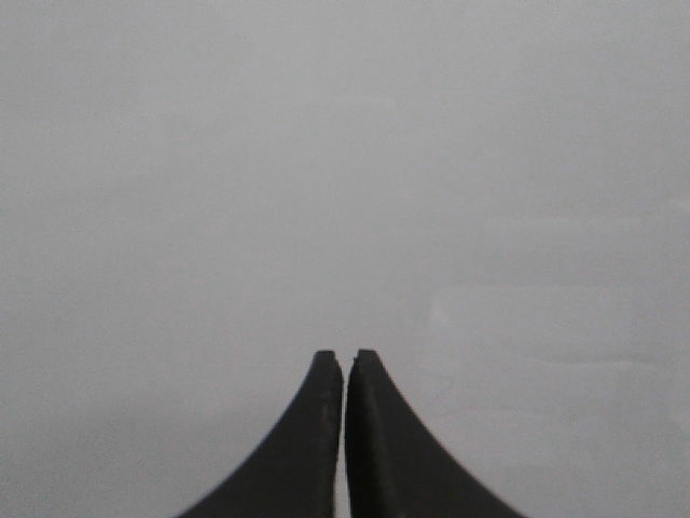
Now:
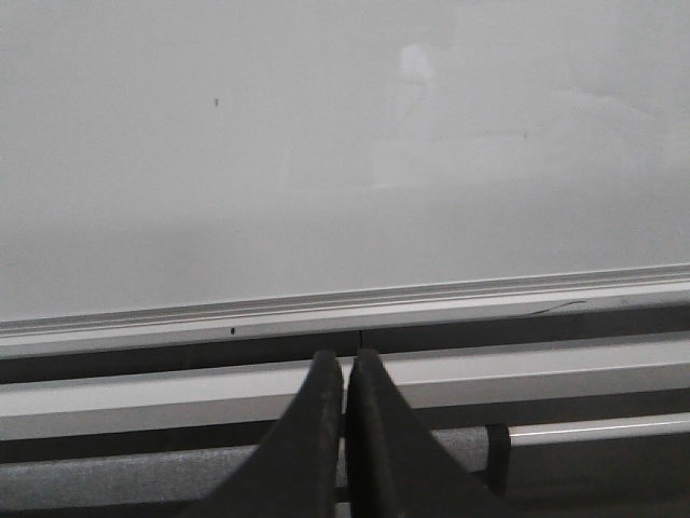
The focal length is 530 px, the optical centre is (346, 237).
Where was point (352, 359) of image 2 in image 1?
on the gripper
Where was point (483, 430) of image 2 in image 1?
out of view
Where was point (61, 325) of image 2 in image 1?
out of view
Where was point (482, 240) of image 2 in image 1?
out of view
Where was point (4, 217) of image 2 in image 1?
out of view
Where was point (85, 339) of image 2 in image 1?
out of view
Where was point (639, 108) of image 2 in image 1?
out of view
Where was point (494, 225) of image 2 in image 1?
out of view
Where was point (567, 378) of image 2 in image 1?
out of view
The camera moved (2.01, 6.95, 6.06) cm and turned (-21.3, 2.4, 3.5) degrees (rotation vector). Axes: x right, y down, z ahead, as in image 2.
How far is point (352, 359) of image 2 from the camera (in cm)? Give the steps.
Match in image 1: it moves with the camera, so can't triangulate
Estimated depth ≈ 10.6 cm
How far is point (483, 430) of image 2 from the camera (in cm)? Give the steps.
Match in image 1: out of view, so can't triangulate
Estimated depth ≈ 29.6 cm
